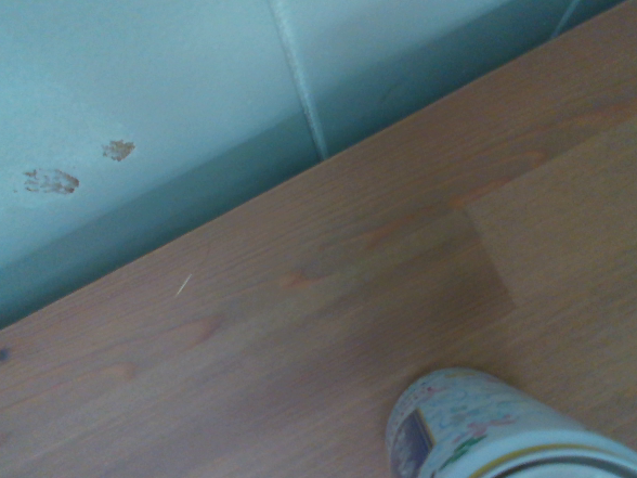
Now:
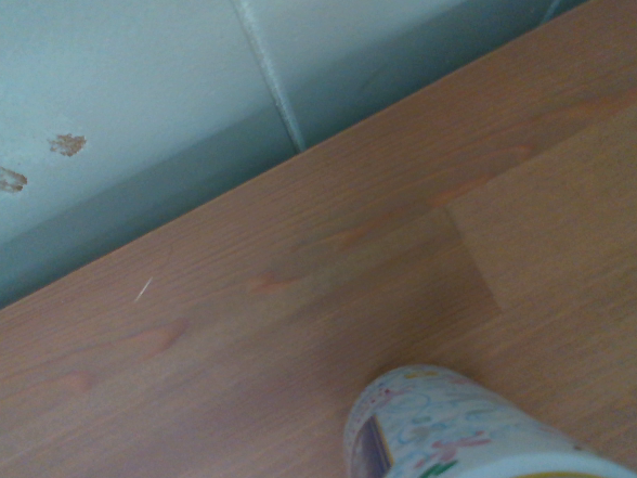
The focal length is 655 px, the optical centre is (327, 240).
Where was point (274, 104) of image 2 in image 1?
[302, 112]
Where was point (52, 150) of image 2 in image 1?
[104, 154]
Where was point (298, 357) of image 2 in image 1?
[326, 348]
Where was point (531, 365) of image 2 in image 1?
[545, 357]
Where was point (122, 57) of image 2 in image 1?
[175, 71]
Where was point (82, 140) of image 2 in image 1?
[132, 146]
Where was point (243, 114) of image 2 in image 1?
[274, 122]
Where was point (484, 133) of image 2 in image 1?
[500, 140]
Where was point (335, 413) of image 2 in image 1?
[361, 401]
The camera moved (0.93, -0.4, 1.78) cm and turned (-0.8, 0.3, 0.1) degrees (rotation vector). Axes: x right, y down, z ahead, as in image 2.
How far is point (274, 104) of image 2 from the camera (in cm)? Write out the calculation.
Same point in image 1: (302, 112)
Lens distortion: small
Corrected for the turn = (302, 112) rotated by (0.8, -0.3, -0.1) degrees = (298, 102)
Shift in x = 298 − 274 = 24 px
Pixels from centre = 298 − 327 = -29 px
Depth = (focal length × move right − pixels from centre × move ahead) ÷ shift = (655 × 0.93 − (-29) × 1.78) ÷ 24 = (609.15 − (-51.62)) ÷ 24 = 660.77 ÷ 24 = 27.5 cm
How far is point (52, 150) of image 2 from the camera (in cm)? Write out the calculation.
Same point in image 1: (104, 154)
Lens distortion: small
Corrected for the turn = (104, 154) rotated by (0.8, -0.3, -0.1) degrees = (100, 145)
Shift in x = 100 − 52 = 48 px
Pixels from centre = 100 − 327 = -227 px
Depth = (focal length × move right − pixels from centre × move ahead) ÷ shift = (655 × 0.93 − (-227) × 1.78) ÷ 48 = (609.15 − (-404.06)) ÷ 48 = 1013.21 ÷ 48 = 21.1 cm
